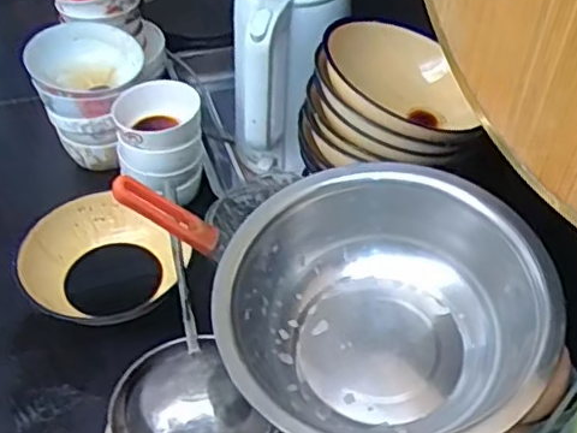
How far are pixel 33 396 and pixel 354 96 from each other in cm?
45.8

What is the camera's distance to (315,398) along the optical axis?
63.8 centimetres

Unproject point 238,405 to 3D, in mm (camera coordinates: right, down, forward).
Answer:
(-46, 176, 657)

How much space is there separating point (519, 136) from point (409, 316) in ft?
0.816

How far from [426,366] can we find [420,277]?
96mm

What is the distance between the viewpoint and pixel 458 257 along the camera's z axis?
0.652m

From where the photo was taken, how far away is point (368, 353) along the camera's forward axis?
2.201 feet

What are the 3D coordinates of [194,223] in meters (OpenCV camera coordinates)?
(-0.086, 0.006, 0.651)

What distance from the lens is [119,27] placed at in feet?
3.201

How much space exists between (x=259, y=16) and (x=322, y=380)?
15.92 inches

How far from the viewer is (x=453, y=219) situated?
64.9 cm

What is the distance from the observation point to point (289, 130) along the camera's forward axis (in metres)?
0.928

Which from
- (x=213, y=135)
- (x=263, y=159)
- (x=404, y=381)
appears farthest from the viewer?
(x=213, y=135)

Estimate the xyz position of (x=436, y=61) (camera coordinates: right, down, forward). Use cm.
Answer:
(15.8, -16.5, 76.0)

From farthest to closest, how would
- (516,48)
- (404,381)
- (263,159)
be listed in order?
(263,159) > (404,381) > (516,48)

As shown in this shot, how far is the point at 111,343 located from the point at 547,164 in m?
0.523

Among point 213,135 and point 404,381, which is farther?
point 213,135

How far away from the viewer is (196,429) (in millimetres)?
642

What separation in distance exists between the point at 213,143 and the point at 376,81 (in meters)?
0.392

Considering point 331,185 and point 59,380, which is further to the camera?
point 59,380

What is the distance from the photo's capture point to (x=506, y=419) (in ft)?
1.679

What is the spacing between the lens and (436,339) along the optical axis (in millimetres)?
668

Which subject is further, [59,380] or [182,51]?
[182,51]
